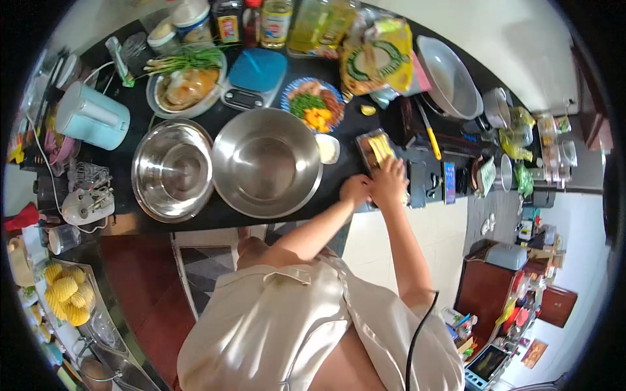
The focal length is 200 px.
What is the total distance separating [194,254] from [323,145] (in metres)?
1.201

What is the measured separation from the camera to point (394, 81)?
1.331 feet

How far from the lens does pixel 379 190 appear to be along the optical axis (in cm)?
46.0

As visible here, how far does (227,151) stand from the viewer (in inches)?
16.22

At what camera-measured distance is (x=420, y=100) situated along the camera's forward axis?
0.500 m

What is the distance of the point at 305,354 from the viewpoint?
0.155m

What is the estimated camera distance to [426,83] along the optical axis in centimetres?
37.6

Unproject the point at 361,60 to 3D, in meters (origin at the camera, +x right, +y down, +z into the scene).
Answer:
(0.131, -0.371, 0.428)

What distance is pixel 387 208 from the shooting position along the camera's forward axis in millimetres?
428

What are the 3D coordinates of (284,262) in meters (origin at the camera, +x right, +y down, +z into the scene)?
(-0.050, 0.112, 0.348)

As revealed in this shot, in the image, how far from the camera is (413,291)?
353 mm

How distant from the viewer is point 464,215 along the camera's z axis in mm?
1793

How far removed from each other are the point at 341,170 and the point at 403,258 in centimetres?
28.1

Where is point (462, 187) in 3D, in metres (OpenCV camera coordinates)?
(0.640, -0.055, 0.680)

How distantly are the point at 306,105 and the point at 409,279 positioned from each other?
1.623 feet

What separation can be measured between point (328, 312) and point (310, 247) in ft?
0.705
